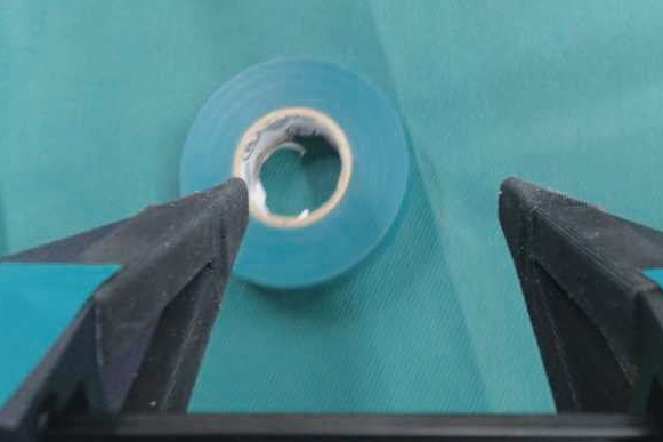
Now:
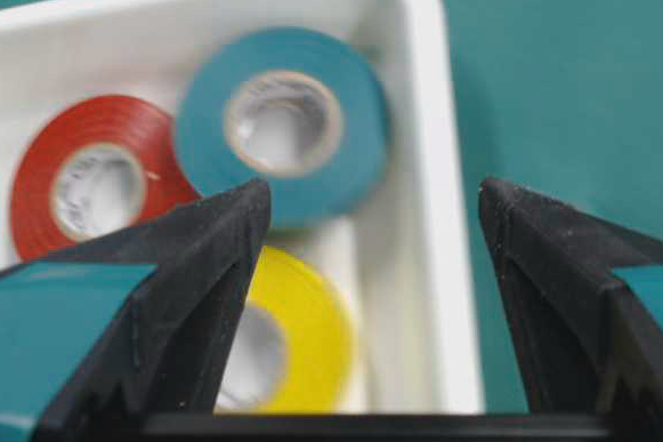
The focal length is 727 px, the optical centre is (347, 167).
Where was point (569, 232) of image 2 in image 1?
on the gripper
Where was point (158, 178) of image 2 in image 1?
out of view
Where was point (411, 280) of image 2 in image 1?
out of view
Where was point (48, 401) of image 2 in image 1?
on the gripper
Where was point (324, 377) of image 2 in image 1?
out of view
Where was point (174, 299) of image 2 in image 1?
on the gripper
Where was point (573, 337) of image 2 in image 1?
on the gripper
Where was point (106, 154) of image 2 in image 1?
out of view
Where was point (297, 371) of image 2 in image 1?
out of view
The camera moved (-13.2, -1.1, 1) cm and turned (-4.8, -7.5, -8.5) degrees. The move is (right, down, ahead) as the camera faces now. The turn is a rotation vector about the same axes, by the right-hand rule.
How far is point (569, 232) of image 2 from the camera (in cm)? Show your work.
Match in image 1: it moves with the camera, so can't triangulate
Depth by eye ≈ 12.1 cm
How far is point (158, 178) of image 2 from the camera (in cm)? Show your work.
Match in image 1: out of view, so can't triangulate
Depth by eye ≈ 25.1 cm
